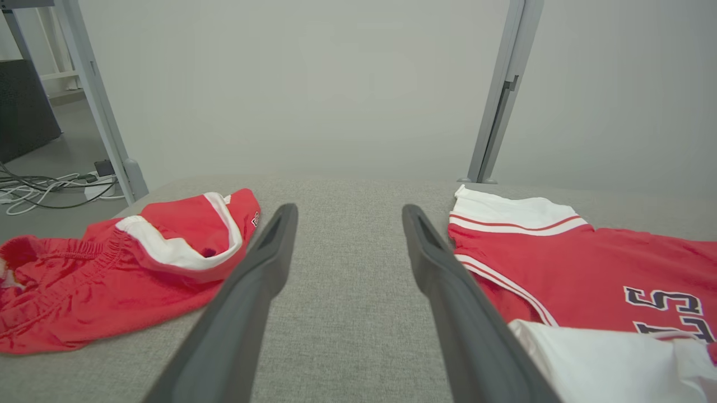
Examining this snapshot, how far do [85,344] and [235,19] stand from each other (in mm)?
660

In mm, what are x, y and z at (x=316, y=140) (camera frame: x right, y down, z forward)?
(-112, -146, 740)

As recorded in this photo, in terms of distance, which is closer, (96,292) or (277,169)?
(96,292)

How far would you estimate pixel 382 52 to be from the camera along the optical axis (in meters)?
0.620

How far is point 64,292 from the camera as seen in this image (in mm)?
209

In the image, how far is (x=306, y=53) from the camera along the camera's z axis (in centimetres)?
63.3

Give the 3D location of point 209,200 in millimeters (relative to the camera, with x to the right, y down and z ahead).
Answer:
(-169, 6, 312)

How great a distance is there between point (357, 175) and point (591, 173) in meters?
0.635

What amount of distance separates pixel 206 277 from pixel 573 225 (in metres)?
0.377

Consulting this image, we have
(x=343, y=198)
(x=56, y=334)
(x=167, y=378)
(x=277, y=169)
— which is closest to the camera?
(x=167, y=378)

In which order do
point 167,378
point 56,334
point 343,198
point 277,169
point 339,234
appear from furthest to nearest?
point 277,169, point 343,198, point 339,234, point 56,334, point 167,378

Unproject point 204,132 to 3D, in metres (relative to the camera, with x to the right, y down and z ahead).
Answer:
(-0.426, -0.173, 0.754)

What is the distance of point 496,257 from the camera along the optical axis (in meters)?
0.266

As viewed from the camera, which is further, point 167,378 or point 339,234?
point 339,234

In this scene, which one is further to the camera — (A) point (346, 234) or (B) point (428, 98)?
(B) point (428, 98)

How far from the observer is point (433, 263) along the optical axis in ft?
0.253

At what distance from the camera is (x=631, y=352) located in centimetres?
16.5

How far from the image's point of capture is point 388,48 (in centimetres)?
61.4

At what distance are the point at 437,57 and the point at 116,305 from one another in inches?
26.68

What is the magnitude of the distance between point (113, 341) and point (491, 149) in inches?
30.87

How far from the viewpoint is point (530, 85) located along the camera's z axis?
0.631 metres

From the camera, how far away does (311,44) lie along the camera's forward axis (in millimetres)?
623

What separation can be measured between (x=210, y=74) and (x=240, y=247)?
0.616 meters
